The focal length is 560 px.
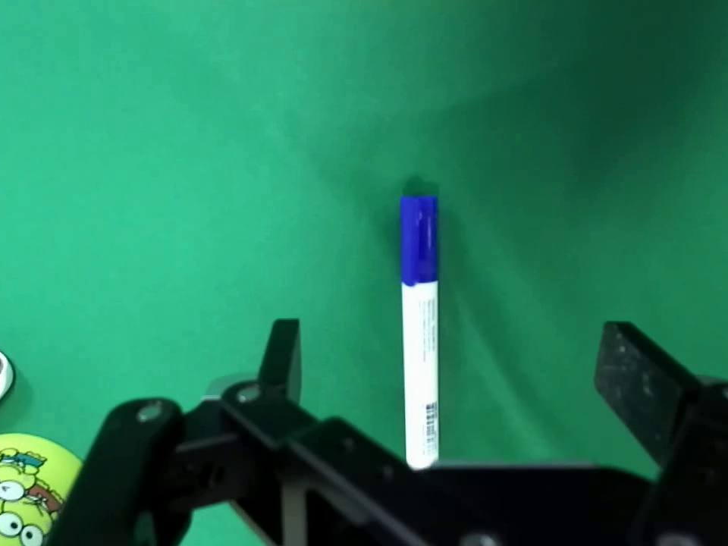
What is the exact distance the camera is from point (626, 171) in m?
0.246

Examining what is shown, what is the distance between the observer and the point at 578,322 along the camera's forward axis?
0.260 m

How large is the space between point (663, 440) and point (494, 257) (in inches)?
5.18

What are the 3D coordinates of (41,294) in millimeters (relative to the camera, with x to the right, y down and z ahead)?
(-149, 10, 253)

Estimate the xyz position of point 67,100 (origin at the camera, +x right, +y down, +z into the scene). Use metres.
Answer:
(-0.127, -0.074, 0.236)

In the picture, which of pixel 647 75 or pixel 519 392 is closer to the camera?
pixel 647 75

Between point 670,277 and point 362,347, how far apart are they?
14.4cm

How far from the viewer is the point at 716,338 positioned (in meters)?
0.263

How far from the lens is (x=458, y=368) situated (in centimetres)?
26.4

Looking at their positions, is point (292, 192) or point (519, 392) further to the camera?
point (519, 392)

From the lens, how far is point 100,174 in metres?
0.242

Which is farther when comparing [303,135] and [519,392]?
[519,392]

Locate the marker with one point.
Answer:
[421,341]

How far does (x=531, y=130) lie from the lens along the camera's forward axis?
242mm

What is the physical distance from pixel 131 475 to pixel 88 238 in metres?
0.187

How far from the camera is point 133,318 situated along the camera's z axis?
0.256 metres

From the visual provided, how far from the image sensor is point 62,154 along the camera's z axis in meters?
0.240

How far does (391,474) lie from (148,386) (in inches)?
8.26
